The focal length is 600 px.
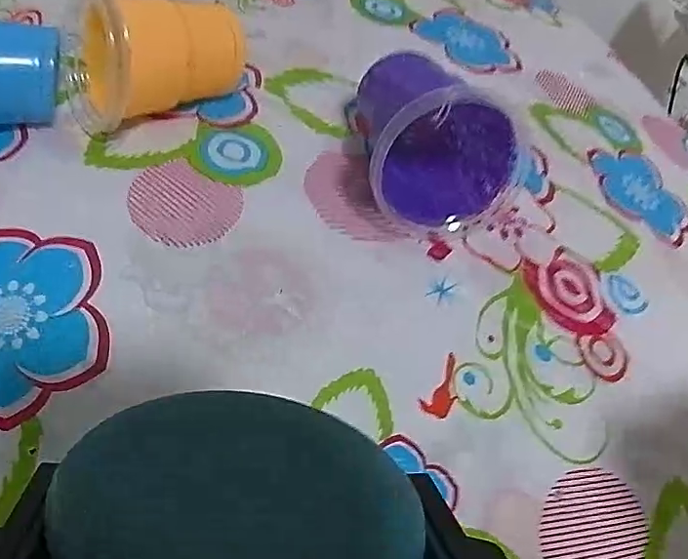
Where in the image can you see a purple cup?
(439, 143)

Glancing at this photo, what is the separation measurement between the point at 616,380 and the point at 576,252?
0.253ft

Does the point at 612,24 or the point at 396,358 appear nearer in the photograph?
the point at 396,358

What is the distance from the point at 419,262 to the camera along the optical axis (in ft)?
0.920

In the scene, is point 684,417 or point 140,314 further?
point 684,417

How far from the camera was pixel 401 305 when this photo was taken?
0.262 m

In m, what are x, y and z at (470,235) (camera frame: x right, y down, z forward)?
(0.065, -0.022, 0.300)

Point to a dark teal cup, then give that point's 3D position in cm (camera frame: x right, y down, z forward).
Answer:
(234, 548), at (-1.4, 3.8, 7.8)

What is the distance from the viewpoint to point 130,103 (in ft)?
0.885

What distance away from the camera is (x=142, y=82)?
10.40 inches

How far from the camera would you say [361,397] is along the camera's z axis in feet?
0.759

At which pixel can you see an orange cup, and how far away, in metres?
[160,59], 0.265 metres

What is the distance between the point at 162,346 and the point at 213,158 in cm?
11.2

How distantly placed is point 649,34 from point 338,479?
0.995 m

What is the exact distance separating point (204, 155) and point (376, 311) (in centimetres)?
12.0

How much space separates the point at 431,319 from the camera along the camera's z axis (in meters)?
0.262

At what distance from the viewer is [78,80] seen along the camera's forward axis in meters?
0.299

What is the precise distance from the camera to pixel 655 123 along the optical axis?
437 millimetres

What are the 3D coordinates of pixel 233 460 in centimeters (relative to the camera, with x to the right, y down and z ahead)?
(-1.7, 2.8, 9.0)

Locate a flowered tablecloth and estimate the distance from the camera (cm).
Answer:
(223, 274), 25.2 cm

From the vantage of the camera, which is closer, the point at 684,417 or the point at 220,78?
the point at 684,417
